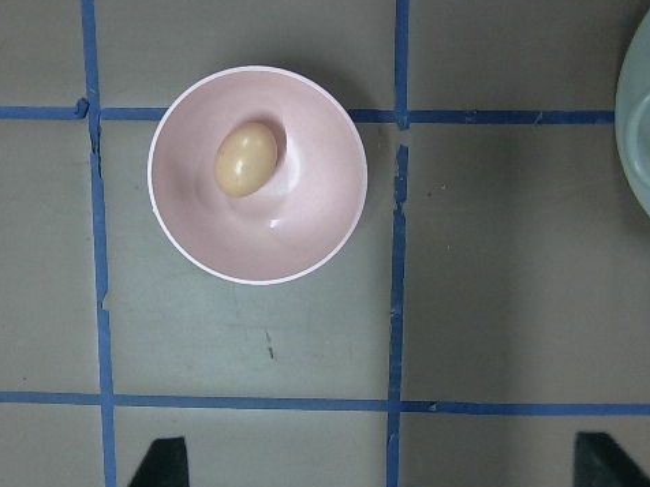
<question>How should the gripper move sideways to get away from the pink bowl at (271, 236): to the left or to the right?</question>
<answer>right</answer>
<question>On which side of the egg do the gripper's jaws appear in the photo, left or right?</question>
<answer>right</answer>
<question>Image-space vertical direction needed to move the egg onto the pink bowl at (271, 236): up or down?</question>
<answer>down</answer>
